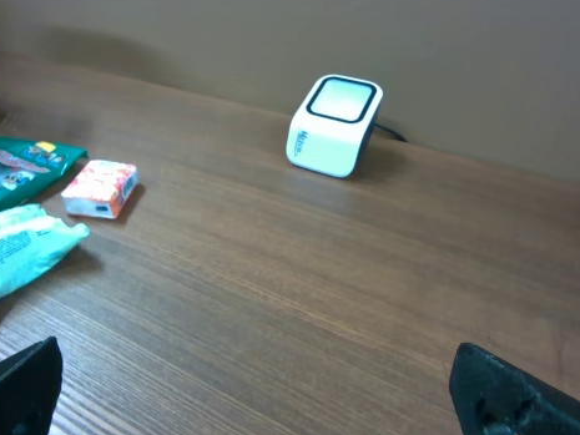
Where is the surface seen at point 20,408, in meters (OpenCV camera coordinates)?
(-0.053, 0.038, 0.075)

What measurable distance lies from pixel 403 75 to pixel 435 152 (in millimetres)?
118

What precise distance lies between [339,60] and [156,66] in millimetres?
342

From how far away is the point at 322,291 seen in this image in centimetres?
34.6

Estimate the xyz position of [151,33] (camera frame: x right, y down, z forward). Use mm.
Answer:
(-243, -324, 686)

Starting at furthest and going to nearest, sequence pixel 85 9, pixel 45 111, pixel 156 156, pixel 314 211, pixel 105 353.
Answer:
1. pixel 85 9
2. pixel 45 111
3. pixel 156 156
4. pixel 314 211
5. pixel 105 353

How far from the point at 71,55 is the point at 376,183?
676mm

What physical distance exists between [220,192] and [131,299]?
174 millimetres

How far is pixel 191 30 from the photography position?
0.654 metres

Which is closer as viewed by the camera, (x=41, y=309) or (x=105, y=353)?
(x=105, y=353)

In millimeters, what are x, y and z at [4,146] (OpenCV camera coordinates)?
(-340, -85, 451)

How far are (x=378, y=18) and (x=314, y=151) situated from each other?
0.210 m

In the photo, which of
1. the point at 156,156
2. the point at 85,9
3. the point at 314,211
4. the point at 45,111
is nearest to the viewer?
the point at 314,211

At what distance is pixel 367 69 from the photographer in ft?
1.919

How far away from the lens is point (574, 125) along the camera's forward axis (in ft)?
1.735

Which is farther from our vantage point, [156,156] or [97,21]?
[97,21]

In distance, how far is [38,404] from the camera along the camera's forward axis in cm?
8.1

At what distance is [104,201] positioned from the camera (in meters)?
0.378

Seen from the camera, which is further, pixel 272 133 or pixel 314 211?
pixel 272 133

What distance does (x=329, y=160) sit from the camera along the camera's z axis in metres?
0.495

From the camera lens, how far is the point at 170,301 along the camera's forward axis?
317 mm

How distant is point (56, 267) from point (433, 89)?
1.672ft

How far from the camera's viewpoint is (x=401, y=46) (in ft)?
1.815
